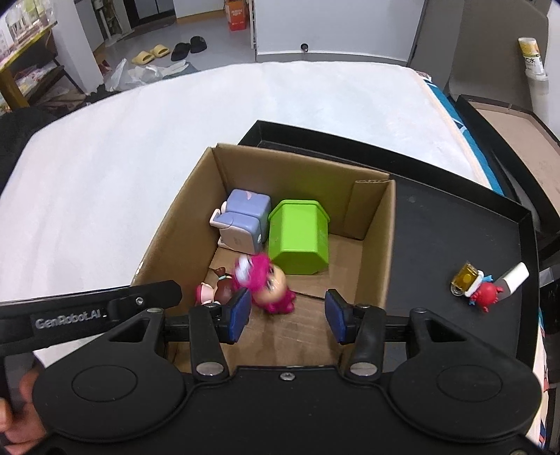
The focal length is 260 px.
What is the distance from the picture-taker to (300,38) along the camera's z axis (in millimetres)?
1135

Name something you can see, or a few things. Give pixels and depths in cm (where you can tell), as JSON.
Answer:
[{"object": "black tray", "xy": [437, 217], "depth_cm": 27.8}, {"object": "white bed", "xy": [122, 157], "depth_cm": 33.6}, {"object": "small red crab toy", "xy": [485, 292], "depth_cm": 20.8}, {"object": "open brown-lined case", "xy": [507, 125]}, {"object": "pink figurine", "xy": [266, 279], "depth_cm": 19.1}, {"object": "green block", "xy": [299, 240], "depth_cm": 20.6}]

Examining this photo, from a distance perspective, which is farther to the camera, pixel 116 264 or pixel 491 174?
pixel 491 174

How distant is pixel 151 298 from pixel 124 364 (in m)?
0.100

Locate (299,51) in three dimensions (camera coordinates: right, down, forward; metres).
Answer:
(0.064, -1.000, 1.200)

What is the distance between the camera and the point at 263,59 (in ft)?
4.036

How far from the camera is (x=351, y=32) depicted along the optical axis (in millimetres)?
1089

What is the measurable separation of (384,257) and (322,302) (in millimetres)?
93

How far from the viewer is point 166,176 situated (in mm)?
314

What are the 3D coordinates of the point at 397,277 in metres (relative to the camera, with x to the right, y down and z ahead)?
(0.113, 0.047, 0.247)

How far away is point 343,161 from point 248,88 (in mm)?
228

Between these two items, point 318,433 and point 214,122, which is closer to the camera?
point 318,433

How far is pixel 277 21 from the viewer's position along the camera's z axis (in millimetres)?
1029

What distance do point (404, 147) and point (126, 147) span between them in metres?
0.426

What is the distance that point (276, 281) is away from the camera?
19.3 cm

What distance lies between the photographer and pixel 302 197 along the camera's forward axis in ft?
0.741

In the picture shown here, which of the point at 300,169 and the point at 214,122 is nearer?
the point at 300,169

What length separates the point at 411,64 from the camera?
121.6 centimetres
